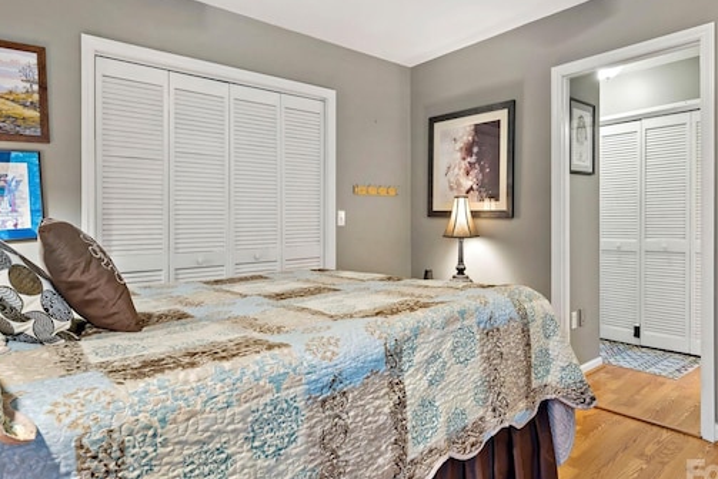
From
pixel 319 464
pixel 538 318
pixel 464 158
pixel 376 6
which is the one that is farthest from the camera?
pixel 464 158

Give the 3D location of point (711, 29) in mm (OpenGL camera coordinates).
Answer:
(1825, 1089, -2340)

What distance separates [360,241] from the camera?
385 centimetres

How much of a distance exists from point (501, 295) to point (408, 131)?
9.22ft

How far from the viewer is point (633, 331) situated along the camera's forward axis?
4.14 metres

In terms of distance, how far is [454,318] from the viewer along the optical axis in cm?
138

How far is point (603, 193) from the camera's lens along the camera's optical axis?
172 inches

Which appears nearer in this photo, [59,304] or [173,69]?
[59,304]

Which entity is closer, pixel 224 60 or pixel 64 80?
pixel 64 80

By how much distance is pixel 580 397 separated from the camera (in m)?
1.67

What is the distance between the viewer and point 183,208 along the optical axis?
9.75 ft

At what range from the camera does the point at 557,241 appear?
10.1ft

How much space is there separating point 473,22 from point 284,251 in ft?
6.91

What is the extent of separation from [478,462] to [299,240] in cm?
233

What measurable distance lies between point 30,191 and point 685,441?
3585 millimetres

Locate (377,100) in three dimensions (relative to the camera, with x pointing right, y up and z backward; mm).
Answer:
(162, 1176, -3938)

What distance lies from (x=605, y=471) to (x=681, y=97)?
3309mm

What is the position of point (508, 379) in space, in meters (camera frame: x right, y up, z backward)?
(0.49, -0.46, -1.50)

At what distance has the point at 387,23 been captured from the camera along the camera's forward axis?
3.28 m

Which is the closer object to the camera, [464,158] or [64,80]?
[64,80]

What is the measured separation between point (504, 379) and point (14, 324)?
133cm

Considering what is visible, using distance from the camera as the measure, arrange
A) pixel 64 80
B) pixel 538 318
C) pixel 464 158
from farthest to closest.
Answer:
pixel 464 158, pixel 64 80, pixel 538 318

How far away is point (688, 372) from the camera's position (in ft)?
11.1
